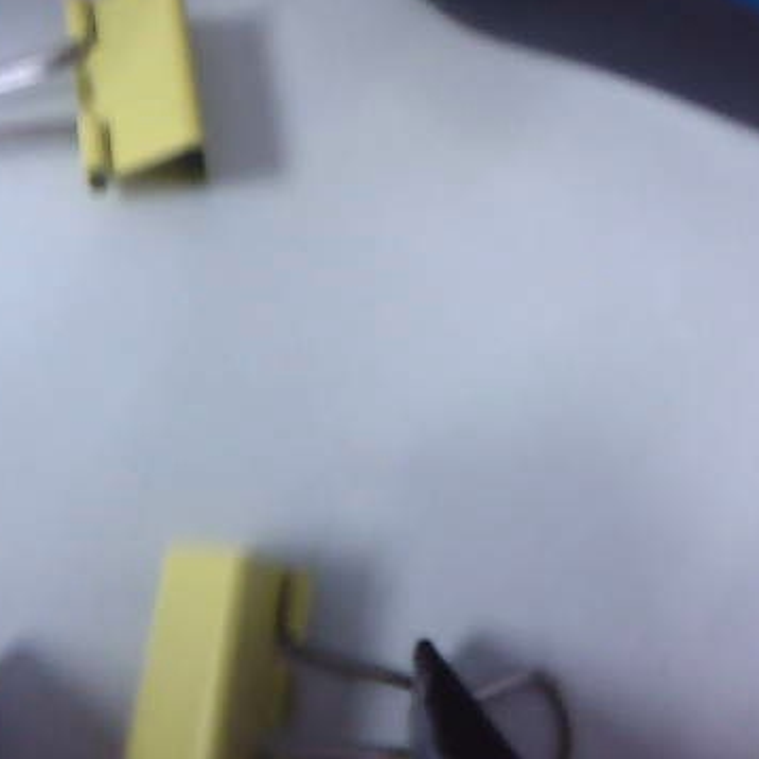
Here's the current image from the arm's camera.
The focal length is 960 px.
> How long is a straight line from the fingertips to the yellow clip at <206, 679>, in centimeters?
About 0.4 centimeters straight-line.
